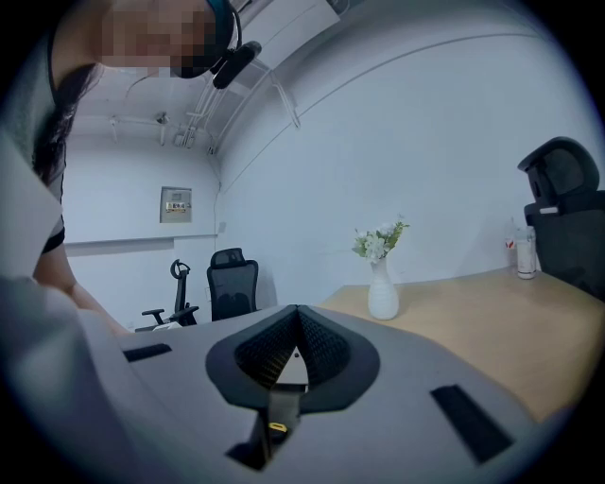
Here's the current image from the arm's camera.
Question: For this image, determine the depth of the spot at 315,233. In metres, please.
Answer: 1.010

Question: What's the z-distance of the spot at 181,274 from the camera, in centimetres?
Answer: 100.5

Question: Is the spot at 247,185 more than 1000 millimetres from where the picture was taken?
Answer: yes

